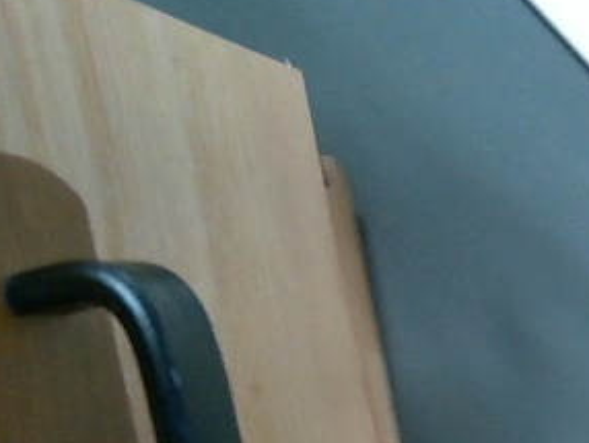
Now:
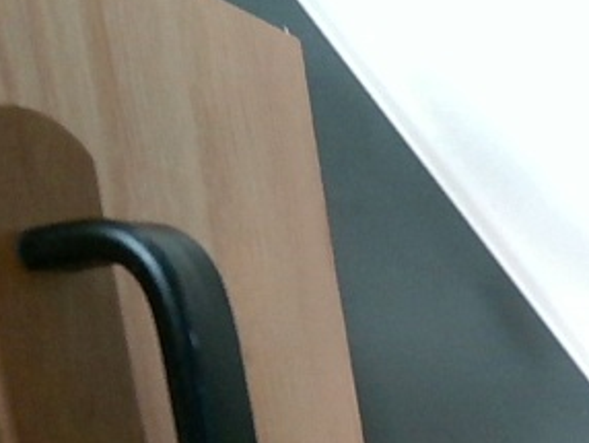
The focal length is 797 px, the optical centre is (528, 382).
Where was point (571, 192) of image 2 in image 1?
out of view
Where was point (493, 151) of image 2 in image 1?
out of view
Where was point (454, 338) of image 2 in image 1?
out of view
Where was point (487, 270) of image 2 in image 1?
out of view
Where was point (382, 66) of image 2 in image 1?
out of view
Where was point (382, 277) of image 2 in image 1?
out of view
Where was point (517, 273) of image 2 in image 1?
out of view
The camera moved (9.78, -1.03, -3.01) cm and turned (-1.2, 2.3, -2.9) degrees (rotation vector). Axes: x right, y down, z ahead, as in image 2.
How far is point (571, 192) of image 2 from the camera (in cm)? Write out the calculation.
Match in image 1: out of view, so can't triangulate
Depth by eye ≈ 36.5 cm
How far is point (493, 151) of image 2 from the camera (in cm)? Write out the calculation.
Match in image 1: out of view, so can't triangulate
Depth by eye ≈ 37.3 cm
